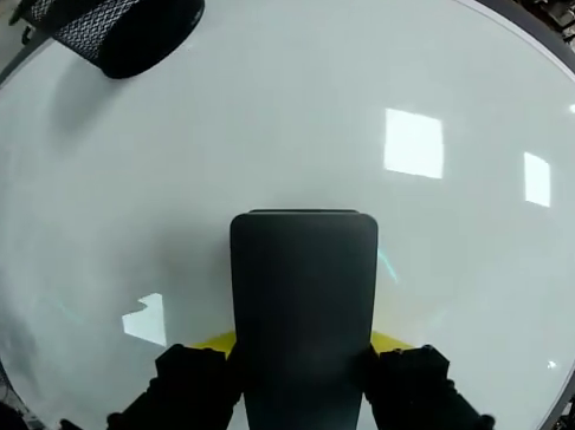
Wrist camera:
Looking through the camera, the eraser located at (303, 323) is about 79 mm away.
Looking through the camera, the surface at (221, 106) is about 111 mm away.
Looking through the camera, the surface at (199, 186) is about 112 mm away.
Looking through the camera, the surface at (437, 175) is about 104 mm away.
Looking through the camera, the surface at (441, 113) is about 104 mm away.
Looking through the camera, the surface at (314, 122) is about 108 mm away.
